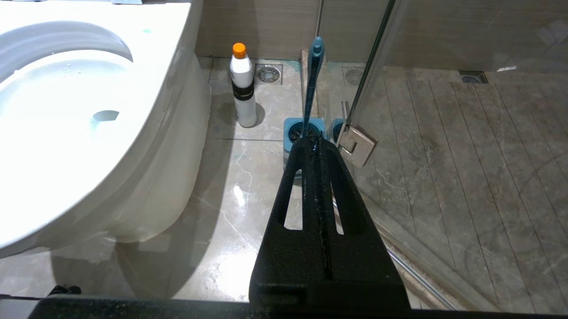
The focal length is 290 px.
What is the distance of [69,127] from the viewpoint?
0.586 m

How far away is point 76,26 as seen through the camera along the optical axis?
513 mm

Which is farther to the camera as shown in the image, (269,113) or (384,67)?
(269,113)

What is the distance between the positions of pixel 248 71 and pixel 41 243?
531mm

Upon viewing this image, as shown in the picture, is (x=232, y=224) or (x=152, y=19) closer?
(x=152, y=19)

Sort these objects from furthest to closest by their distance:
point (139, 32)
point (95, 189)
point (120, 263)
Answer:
point (120, 263)
point (139, 32)
point (95, 189)

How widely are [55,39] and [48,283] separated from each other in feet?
1.822

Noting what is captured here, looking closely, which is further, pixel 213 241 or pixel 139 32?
pixel 213 241

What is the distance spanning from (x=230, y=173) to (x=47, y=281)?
0.503 metres

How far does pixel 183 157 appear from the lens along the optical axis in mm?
755

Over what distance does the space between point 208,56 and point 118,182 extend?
31.27 inches

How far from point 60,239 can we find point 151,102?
0.749 feet

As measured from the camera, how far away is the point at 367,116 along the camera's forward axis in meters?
0.451

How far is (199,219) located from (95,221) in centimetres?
33.8

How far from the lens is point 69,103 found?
1.926ft

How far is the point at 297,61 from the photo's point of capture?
104.6 centimetres

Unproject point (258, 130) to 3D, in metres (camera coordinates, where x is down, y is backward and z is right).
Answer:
(-0.088, -0.892, -0.078)

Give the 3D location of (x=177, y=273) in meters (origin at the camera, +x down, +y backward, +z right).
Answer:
(0.276, -0.680, -0.255)

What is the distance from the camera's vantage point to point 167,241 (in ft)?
2.359

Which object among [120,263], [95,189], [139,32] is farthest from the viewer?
[120,263]

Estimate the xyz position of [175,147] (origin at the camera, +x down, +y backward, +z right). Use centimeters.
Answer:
(-2.7, -70.3, -26.6)

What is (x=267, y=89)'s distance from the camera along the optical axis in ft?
3.221

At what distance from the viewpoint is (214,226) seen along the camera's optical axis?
73.8 centimetres
